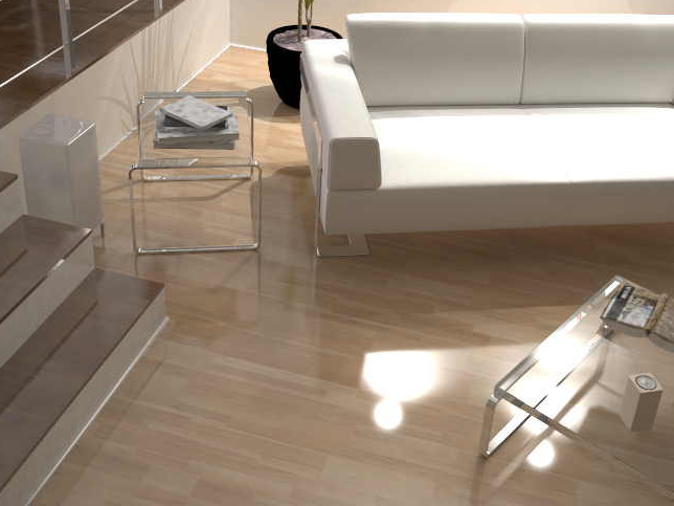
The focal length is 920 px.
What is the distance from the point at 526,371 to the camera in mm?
2624

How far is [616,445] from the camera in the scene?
2410 millimetres

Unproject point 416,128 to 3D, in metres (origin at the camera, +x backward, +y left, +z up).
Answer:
(-3.50, -0.31, 0.48)

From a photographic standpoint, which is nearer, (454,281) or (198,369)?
(198,369)

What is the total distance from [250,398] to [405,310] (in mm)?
669

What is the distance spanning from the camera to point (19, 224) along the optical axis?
3.01m

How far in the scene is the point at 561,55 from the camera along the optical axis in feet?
12.0

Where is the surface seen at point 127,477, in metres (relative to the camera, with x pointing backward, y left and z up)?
(-2.59, 0.57, -0.60)

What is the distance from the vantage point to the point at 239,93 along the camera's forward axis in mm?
3667

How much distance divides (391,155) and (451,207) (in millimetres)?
296

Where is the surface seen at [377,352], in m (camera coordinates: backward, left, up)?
(-3.04, -0.13, -0.32)

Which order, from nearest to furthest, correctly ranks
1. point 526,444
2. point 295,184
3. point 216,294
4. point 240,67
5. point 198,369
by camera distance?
point 526,444 → point 198,369 → point 216,294 → point 295,184 → point 240,67

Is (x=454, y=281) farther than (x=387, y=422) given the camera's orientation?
Yes

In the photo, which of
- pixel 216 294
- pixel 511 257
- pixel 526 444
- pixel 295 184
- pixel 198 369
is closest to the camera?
pixel 526 444

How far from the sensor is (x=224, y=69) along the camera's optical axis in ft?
15.8

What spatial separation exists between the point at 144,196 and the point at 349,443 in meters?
1.53

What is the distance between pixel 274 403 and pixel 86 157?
1119 mm

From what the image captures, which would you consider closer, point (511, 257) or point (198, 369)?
point (198, 369)

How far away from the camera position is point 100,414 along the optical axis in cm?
277

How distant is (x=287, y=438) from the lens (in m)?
2.72

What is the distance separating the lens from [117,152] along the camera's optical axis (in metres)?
4.04

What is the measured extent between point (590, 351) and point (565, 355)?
0.27 feet

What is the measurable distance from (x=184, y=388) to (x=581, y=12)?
278 cm
